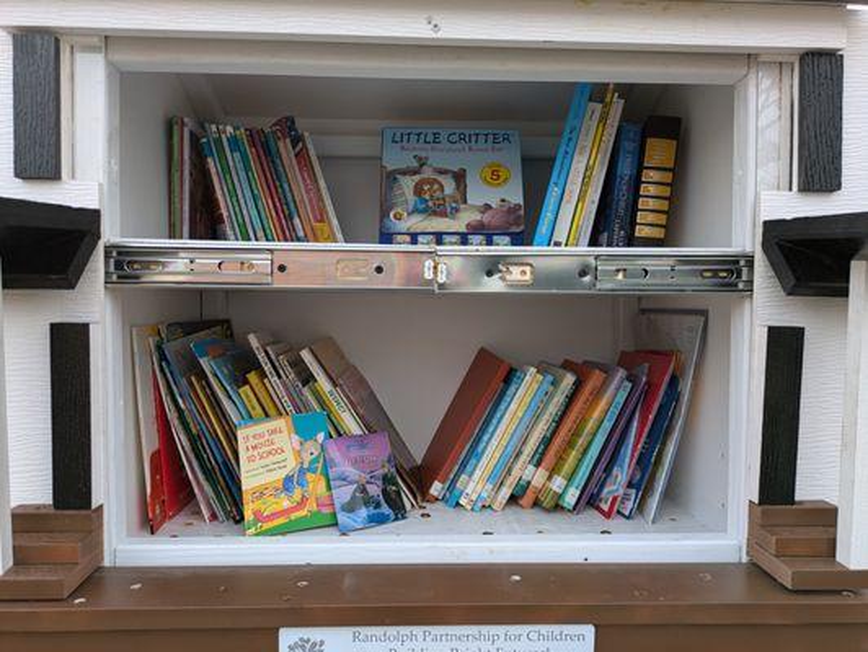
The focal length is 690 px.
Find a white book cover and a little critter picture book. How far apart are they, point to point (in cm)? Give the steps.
White book cover: at (599, 173), depth ≈ 96.7 cm
Little critter picture book: at (451, 186), depth ≈ 104.8 cm
Gap in the image plane ≈ 20.5 cm
Depth gap = 104.8 − 96.7 = 8.1 cm
Straight-line distance = √(gap in the image plane² + depth gap²) = √(20.5² + 8.1²) = 22.0 cm
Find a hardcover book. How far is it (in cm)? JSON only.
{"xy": [687, 365], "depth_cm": 94.3}
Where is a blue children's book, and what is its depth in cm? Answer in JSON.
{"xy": [562, 165], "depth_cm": 97.3}
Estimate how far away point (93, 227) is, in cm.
76.1
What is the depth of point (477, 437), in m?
1.001
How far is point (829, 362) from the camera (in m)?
0.810
